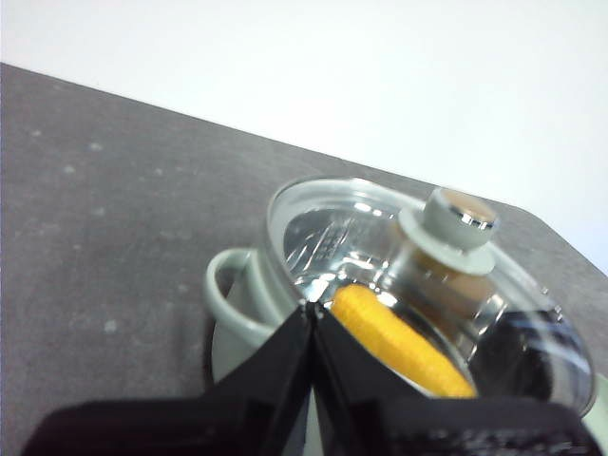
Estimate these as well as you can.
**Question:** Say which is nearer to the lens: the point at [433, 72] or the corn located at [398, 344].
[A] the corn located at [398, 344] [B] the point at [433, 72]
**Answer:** A

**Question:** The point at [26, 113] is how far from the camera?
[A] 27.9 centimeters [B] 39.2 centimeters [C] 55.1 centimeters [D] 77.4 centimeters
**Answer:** C

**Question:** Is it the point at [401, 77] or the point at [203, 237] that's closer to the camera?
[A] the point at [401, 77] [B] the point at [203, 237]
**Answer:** B

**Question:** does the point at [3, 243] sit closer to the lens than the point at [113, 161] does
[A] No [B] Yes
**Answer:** B

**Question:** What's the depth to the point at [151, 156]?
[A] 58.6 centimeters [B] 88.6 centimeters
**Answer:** A

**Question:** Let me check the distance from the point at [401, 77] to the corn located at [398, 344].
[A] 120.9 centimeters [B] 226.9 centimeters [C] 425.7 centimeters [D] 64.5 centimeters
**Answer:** D

